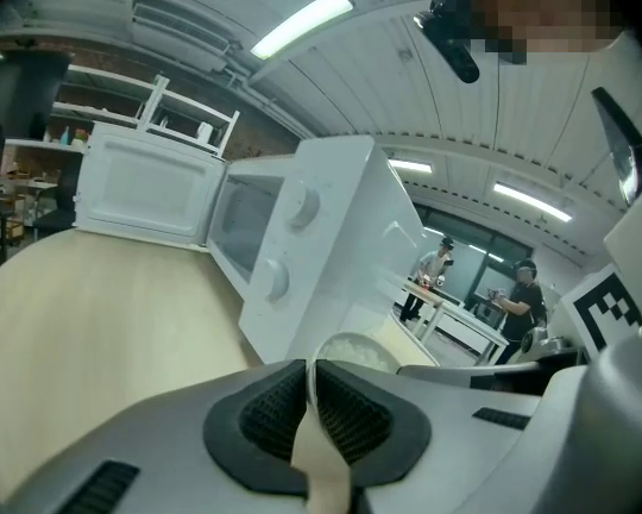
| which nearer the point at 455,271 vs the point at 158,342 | the point at 158,342 |
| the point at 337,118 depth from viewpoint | 9 ft |
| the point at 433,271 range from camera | 9 ft |
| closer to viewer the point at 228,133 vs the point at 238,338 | the point at 238,338 |
